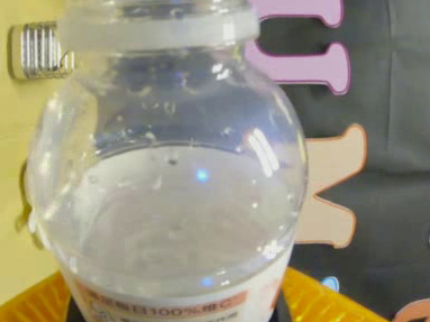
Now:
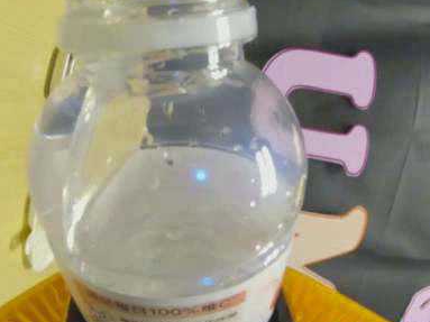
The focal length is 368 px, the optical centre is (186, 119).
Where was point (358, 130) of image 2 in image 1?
[335, 48]
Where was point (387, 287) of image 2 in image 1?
[406, 205]
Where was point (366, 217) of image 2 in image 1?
[365, 134]
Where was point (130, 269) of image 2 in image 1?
moved
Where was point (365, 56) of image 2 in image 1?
out of view
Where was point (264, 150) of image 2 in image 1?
moved
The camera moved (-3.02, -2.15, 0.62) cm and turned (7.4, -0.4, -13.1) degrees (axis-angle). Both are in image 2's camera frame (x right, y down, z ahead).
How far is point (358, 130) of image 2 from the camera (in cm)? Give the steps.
In image 1: (335, 48)
Lens distortion: too large to triangulate
Depth by eye ~ 80.7 cm
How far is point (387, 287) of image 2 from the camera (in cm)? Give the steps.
In image 1: (406, 205)
Lens distortion: too large to triangulate
Depth by eye ~ 76.7 cm
